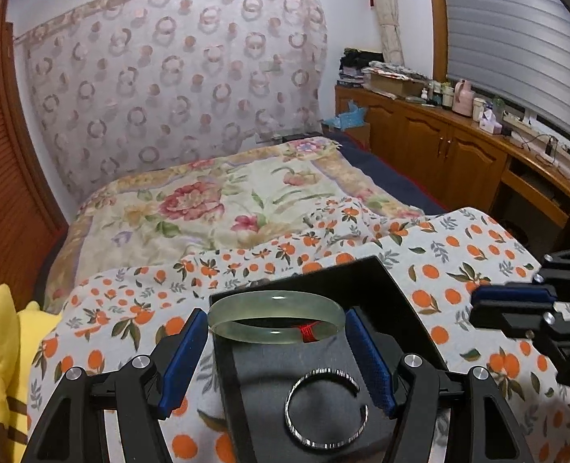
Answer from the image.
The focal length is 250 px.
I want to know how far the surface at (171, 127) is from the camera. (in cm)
Approx. 160.9 cm

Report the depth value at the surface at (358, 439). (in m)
Approx. 0.122 m

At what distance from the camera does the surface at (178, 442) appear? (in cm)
Approx. 12.1 cm

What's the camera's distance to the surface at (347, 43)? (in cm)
Approx. 168.3 cm

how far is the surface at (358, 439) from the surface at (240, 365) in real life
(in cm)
Approx. 10.7 cm

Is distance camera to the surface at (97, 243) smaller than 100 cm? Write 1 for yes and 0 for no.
1

